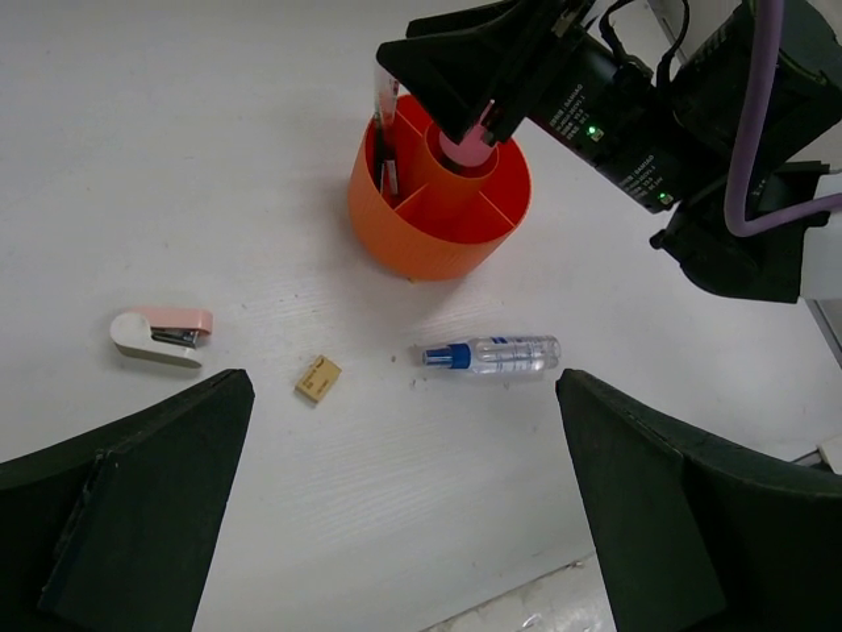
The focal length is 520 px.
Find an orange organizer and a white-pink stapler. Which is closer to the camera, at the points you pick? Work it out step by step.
Orange organizer: at (451, 220), depth ~ 43.2 cm
White-pink stapler: at (162, 335), depth ~ 36.7 cm
Comparison: 36.7 < 43.2
Answer: white-pink stapler
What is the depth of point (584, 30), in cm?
26.4
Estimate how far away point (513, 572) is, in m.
0.414
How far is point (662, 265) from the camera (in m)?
0.586
